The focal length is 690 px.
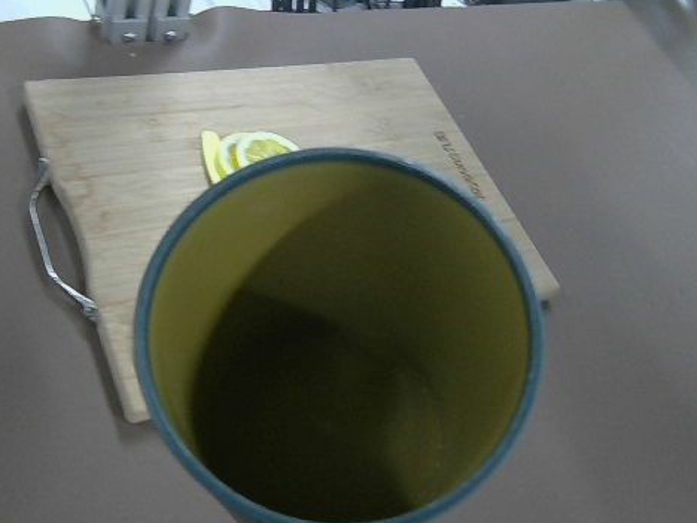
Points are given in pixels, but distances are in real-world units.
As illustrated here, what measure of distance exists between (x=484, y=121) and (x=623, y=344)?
225mm

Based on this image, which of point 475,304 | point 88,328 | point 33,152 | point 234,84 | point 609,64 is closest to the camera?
point 475,304

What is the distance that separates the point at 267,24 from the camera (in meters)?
0.584

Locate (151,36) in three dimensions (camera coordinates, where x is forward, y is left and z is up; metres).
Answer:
(0.516, 0.151, 0.172)

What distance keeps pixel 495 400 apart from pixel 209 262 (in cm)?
6.6

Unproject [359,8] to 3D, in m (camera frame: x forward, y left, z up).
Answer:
(0.763, -0.012, 0.280)

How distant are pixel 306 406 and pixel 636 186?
0.555 meters

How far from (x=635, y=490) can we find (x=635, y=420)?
0.173 feet

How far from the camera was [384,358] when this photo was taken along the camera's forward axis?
195 mm

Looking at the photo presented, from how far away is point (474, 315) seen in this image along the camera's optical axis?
15.0 cm

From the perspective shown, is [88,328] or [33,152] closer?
[88,328]

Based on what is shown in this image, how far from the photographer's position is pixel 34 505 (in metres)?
0.333

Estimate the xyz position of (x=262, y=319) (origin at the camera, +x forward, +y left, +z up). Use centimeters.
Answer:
(18.7, 2.3, -1.6)

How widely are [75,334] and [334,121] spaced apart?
0.256 meters

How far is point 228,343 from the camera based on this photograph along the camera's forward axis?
184mm

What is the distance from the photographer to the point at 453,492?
0.117 metres

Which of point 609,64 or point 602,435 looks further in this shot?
point 609,64

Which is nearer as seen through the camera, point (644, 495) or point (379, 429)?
point (379, 429)

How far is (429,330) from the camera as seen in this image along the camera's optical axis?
173 millimetres

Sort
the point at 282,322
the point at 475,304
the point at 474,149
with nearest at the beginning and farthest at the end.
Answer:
the point at 475,304 < the point at 282,322 < the point at 474,149

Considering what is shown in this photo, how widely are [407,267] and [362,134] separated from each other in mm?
388

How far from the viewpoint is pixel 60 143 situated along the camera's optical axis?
0.428 metres

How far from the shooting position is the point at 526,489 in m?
0.447
